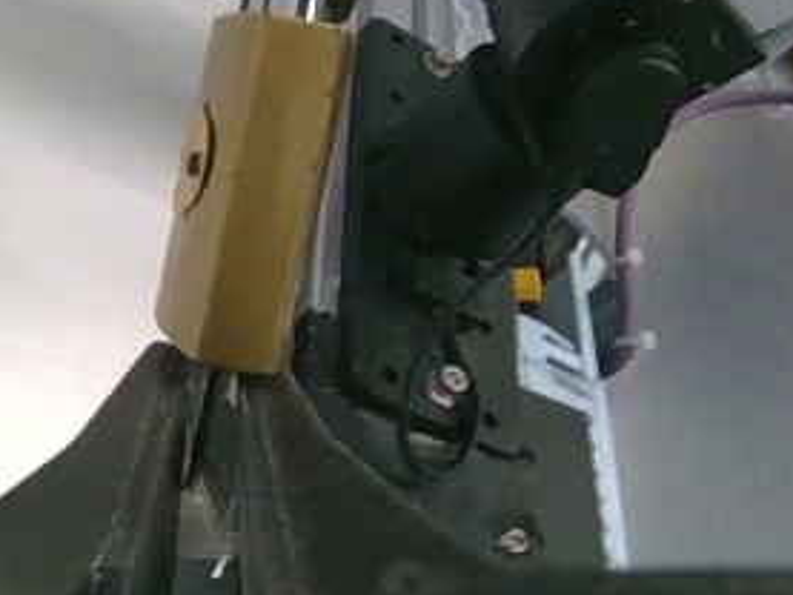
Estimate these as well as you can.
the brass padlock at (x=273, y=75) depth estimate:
121mm
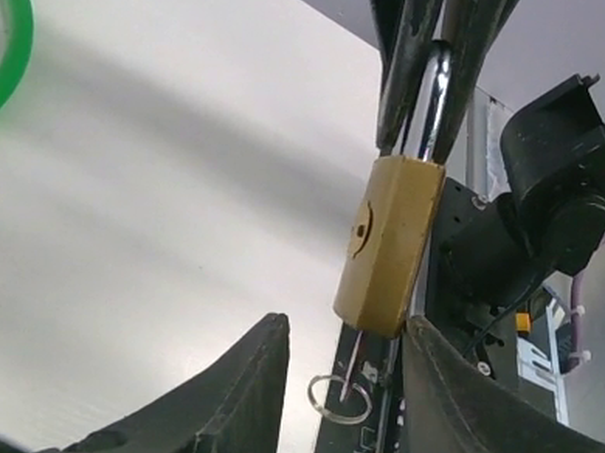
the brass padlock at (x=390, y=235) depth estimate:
129mm
